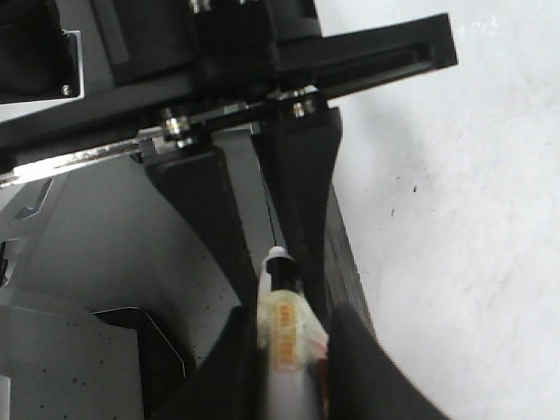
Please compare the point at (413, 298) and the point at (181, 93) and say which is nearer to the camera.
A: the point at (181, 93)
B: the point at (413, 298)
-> A
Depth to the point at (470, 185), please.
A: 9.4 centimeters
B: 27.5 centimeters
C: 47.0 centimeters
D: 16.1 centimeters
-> B
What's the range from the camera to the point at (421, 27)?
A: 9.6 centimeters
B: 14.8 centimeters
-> B
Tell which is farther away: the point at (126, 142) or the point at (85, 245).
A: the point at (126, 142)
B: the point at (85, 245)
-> B
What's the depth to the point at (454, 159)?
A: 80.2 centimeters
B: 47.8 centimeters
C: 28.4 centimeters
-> C
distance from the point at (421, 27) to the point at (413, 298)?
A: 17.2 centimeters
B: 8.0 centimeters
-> A
